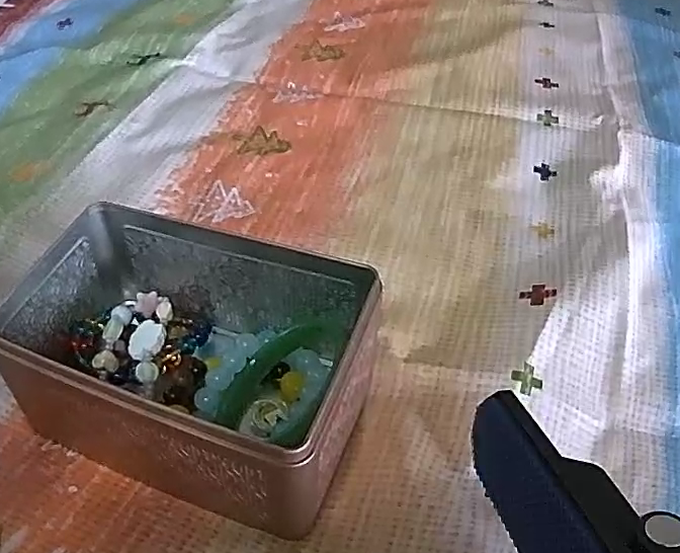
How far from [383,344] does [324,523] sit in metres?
0.094

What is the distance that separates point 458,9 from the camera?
0.551m

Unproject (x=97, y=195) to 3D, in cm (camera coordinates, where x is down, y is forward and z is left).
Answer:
(-5.0, 36.5, 15.0)

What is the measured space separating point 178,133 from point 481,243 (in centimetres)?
21.8

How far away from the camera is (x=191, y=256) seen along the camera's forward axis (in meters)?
0.272

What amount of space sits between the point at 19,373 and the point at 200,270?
0.309ft

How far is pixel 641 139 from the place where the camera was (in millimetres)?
405

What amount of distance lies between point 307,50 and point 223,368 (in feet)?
1.051

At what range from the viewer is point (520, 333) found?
0.297 metres

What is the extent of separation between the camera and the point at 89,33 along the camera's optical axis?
52.1 centimetres

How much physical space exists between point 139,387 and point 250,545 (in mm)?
91

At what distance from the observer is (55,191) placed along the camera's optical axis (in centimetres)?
36.3

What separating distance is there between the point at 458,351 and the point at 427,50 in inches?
11.92

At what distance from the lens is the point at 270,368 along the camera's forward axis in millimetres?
283

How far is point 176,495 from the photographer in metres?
0.239

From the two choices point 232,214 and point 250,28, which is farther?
point 250,28

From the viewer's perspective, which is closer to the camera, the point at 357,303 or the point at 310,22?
the point at 357,303

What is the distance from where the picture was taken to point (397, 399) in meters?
0.276

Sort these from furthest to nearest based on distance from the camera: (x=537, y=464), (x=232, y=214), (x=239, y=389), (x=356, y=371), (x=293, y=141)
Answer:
(x=293, y=141) → (x=232, y=214) → (x=239, y=389) → (x=356, y=371) → (x=537, y=464)

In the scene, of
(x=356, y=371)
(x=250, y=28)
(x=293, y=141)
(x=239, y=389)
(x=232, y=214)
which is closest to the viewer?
(x=356, y=371)

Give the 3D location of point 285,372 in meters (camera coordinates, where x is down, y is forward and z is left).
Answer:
(0.044, 0.285, 0.024)

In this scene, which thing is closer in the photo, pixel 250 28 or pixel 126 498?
pixel 126 498

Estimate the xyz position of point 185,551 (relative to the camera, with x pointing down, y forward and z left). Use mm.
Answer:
(107, 219, 56)
